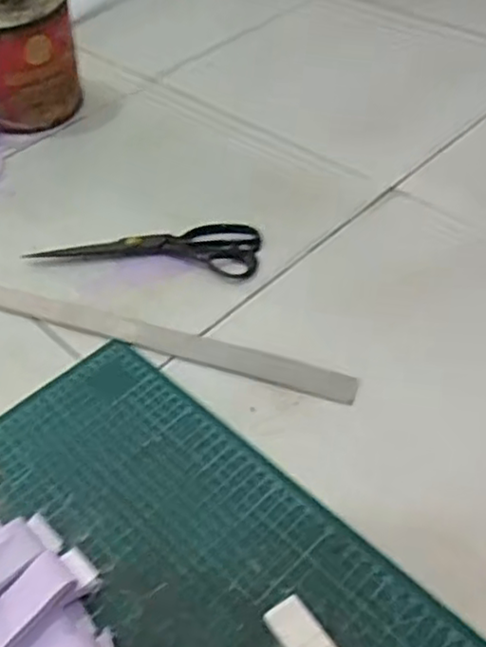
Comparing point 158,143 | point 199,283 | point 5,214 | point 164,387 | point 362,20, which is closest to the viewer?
point 164,387

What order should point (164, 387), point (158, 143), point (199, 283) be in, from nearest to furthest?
point (164, 387) < point (199, 283) < point (158, 143)

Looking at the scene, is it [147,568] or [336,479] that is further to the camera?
[336,479]

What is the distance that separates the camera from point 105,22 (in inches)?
48.54

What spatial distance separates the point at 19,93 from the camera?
2.734ft

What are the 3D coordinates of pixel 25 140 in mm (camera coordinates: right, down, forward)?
(-281, -235, 862)

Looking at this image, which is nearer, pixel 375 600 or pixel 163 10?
pixel 375 600

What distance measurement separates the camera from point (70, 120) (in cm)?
91.4

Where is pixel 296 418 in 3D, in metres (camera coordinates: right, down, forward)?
(0.043, 0.079, 0.588)

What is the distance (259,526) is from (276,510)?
0.72 inches

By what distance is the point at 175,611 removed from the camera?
473mm

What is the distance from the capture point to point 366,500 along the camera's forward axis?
549 millimetres

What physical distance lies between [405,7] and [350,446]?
0.75 m

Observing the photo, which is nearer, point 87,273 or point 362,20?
point 87,273

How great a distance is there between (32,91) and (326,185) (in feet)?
1.26

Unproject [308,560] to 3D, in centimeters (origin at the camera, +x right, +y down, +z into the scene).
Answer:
(4.4, 16.6, 50.0)

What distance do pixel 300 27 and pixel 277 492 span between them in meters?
0.90

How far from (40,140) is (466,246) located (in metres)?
0.53

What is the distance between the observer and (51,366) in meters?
0.62

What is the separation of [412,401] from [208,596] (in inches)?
9.57

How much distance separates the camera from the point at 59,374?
61.9 centimetres

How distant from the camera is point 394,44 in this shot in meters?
1.02

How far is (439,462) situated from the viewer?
0.58 metres
